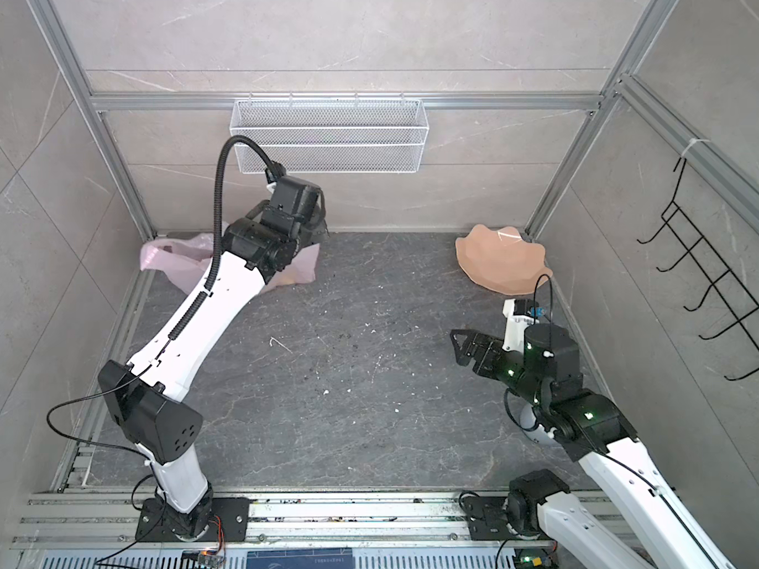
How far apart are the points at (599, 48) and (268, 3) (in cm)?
70.3
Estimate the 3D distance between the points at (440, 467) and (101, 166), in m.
1.07
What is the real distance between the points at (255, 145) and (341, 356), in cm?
56.1
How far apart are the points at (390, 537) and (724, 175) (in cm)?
84.1
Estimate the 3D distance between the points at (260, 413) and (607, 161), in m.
1.00
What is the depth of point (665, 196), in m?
0.78
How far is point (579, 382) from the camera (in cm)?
55.8
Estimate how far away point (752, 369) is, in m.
0.63
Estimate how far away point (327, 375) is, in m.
0.94
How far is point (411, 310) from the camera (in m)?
1.05
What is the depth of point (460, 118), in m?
0.98
